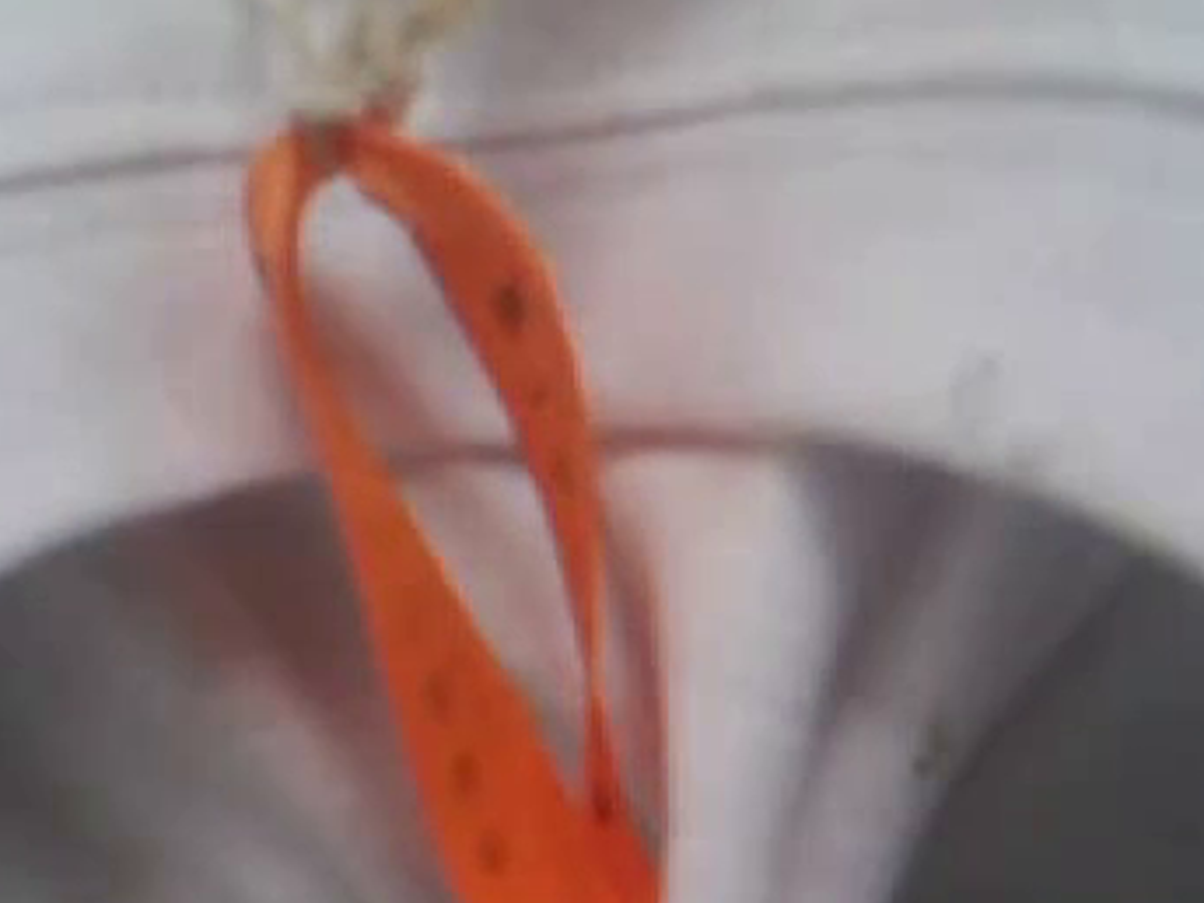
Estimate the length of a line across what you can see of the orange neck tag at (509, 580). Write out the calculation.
Actual span ≈ 1.5 cm
Opposite edges: (369, 624), (600, 552)
Span in pixels = √((600 - 369)² + (624 - 552)²) = 242 px
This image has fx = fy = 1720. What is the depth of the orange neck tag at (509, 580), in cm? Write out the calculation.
Depth = focal length · actual span / span in pixels = 1720 · 1.5 / 242 = 10.7 cm
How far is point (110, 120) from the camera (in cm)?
10.3
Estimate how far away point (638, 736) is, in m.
0.107
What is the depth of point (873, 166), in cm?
10.2
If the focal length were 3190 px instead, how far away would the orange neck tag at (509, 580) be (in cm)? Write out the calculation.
Depth = focal length · actual span / span in pixels = 3190 · 1.5 / 242 = 19.8 cm
